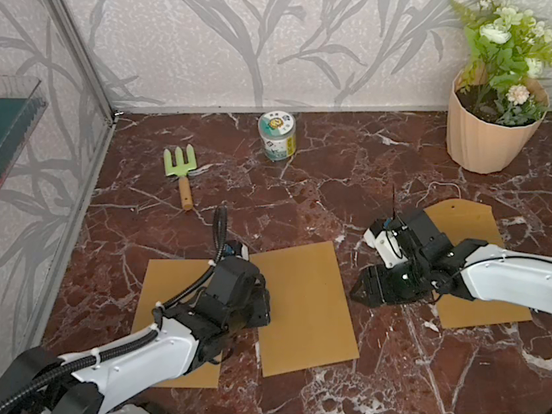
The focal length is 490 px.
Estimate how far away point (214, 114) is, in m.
1.226
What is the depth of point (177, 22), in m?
1.073
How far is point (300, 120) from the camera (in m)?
1.213
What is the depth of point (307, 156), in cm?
114.4
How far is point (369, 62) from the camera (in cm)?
116.3
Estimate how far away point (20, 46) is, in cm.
92.7
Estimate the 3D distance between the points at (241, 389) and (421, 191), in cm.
53.8
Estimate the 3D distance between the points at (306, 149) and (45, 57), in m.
0.591
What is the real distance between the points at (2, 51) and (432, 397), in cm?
96.5
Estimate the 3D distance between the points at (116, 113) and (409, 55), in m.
0.748
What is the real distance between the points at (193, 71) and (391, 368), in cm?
79.2
